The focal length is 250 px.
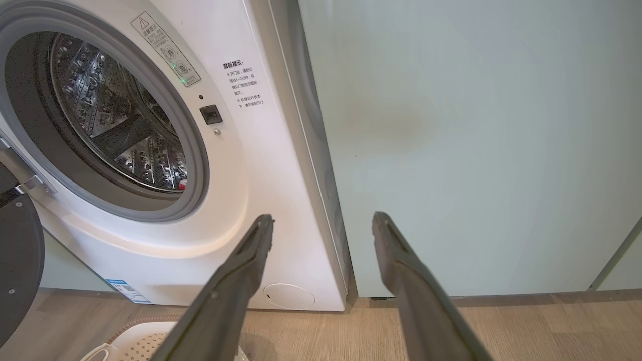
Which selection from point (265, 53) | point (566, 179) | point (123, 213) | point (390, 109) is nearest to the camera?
point (265, 53)

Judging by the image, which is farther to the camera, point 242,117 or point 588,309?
point 588,309

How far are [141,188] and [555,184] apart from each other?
0.69 m

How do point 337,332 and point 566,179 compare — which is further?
point 337,332

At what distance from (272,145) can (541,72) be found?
284 mm

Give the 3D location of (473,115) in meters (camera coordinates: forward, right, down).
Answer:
(0.251, 0.159, -0.071)

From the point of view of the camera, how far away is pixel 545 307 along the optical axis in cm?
48.7

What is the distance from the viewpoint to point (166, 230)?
18.06 inches

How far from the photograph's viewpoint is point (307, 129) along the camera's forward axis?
0.29 m

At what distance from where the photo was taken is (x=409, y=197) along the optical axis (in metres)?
0.33

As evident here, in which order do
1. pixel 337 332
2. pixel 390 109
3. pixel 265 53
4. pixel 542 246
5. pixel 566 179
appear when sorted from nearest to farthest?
pixel 265 53, pixel 390 109, pixel 566 179, pixel 542 246, pixel 337 332

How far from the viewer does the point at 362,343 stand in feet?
1.64

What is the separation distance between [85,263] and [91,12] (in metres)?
0.59

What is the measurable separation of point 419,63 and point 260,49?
153mm

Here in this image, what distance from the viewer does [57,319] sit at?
696 millimetres

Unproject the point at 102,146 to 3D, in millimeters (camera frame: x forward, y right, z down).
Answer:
(537, -502, -85)

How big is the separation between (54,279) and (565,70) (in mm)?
1150

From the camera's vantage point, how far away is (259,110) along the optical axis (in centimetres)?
26.8

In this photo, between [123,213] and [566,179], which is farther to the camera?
[123,213]

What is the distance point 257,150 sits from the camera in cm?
30.0

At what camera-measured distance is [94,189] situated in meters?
0.43

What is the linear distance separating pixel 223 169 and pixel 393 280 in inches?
12.75

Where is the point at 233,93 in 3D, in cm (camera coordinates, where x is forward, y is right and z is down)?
(25.9, -9.4, -9.6)
